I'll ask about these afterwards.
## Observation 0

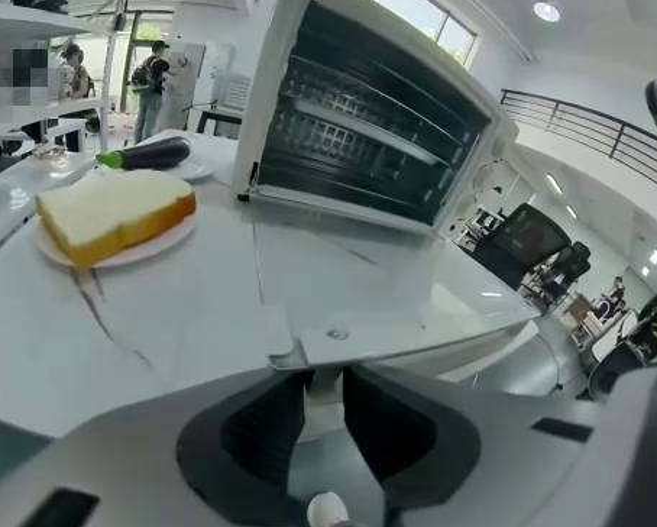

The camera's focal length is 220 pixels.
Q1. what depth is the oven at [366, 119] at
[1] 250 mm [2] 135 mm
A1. [1] 250 mm

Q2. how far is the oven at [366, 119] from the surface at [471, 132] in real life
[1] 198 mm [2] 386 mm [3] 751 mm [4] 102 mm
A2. [1] 198 mm

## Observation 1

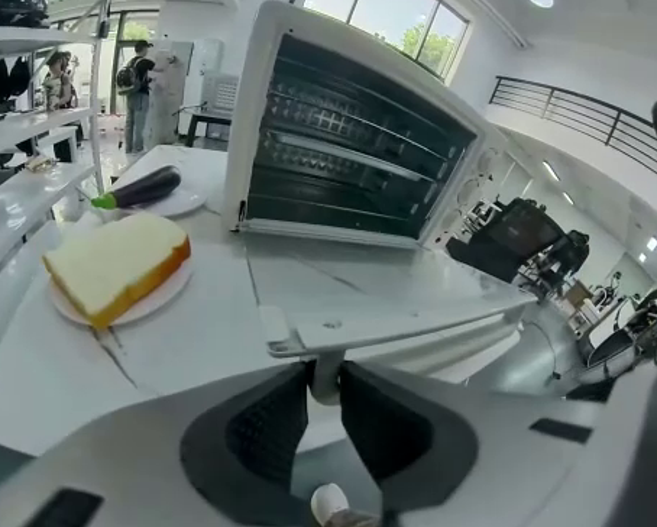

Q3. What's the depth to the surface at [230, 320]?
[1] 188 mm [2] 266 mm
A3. [1] 188 mm

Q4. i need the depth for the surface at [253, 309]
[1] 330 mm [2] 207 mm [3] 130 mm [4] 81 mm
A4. [2] 207 mm

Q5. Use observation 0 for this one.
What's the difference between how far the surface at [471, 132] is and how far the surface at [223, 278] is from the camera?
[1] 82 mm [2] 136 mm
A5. [2] 136 mm

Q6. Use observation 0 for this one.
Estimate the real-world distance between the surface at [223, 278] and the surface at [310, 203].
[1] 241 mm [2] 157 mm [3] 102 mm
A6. [2] 157 mm

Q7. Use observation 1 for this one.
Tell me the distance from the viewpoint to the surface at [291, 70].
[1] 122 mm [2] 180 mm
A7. [2] 180 mm

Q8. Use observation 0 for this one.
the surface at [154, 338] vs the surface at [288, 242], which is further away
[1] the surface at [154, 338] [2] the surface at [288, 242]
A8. [2] the surface at [288, 242]

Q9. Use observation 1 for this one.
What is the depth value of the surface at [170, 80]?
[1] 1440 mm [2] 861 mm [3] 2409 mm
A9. [3] 2409 mm

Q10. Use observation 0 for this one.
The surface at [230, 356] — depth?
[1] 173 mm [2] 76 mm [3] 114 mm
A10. [3] 114 mm

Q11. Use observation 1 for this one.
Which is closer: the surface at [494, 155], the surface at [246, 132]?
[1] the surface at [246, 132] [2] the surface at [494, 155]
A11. [1] the surface at [246, 132]

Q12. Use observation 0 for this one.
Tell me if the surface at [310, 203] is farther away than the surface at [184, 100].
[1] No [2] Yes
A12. [1] No

